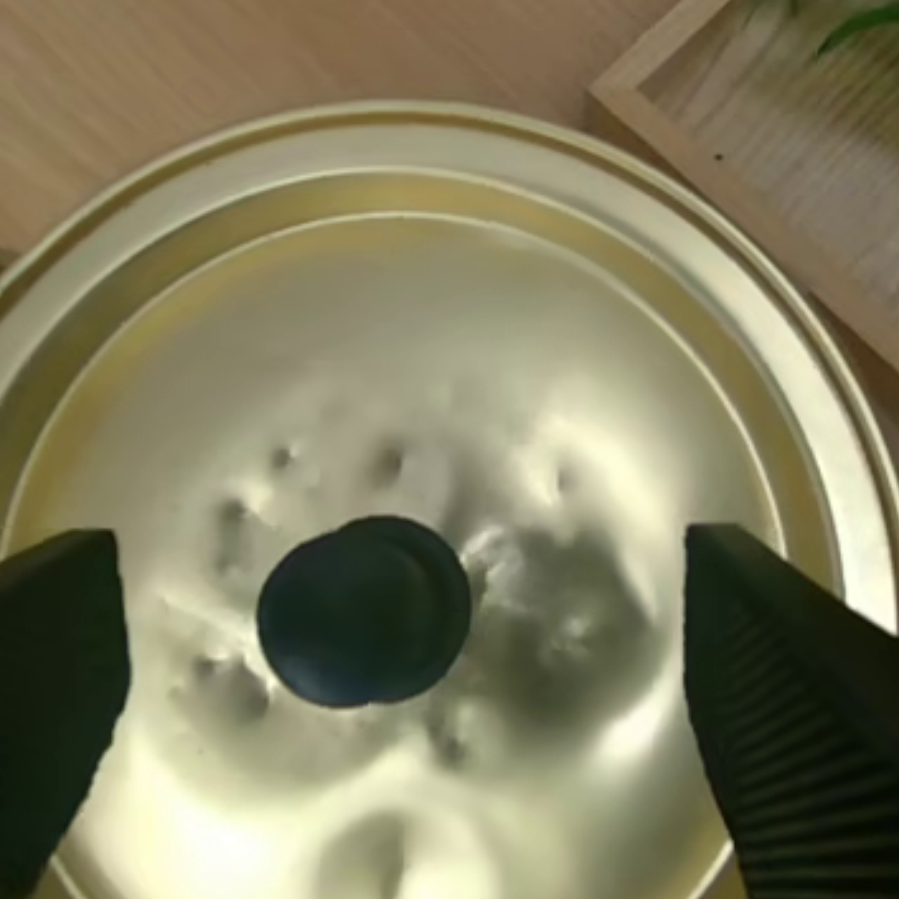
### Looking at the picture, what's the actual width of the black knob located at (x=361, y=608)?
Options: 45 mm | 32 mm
32 mm

